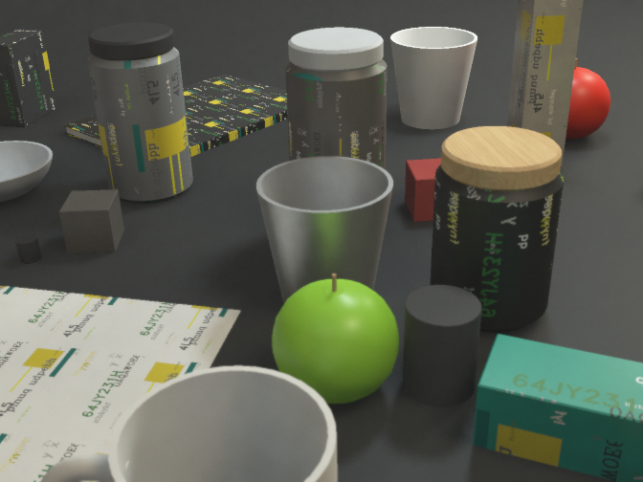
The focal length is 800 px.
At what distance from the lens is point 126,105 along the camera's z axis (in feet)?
2.117

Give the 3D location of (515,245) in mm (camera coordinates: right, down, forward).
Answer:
(115, 3, 477)

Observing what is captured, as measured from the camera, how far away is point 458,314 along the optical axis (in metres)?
0.434

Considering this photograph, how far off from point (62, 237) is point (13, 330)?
130 millimetres

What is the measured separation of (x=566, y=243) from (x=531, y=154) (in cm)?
16.3

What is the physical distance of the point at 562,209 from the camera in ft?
2.180

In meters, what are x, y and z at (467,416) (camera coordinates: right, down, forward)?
(0.080, 0.097, 0.444)

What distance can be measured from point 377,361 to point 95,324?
20.8cm

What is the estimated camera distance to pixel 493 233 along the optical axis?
474mm

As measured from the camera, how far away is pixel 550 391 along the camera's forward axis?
0.398m

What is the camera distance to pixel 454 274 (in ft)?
1.642

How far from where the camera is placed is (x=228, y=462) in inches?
13.65

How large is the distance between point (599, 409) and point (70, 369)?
30.4 centimetres

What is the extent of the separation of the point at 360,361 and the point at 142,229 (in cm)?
29.4

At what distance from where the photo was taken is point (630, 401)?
39.0 cm

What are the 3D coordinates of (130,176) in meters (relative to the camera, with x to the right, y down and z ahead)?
(-0.161, -0.054, 0.676)

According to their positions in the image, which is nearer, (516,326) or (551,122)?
(516,326)

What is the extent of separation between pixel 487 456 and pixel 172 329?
0.219 meters

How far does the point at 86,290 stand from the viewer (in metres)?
0.570
